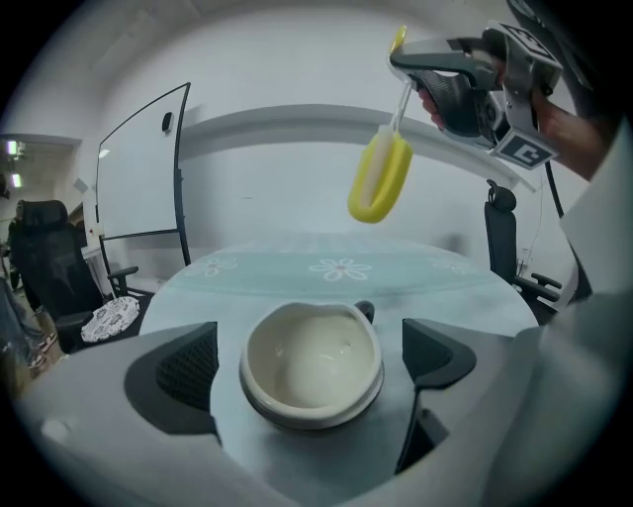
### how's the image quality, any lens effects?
Fisheye distortion with dark corners, slightly soft

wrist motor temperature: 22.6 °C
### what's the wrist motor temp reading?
22.6 °C

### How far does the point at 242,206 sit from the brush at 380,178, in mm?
1042

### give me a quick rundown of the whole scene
A white cup sits between the near gripper's jaws on a round-looking table with a flower pattern. At upper right, a hand-held gripper with black and white markers holds a yellow and white sponge brush. Behind are a whiteboard, office chairs and white walls.

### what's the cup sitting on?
A table with a pale blue-green floral cover

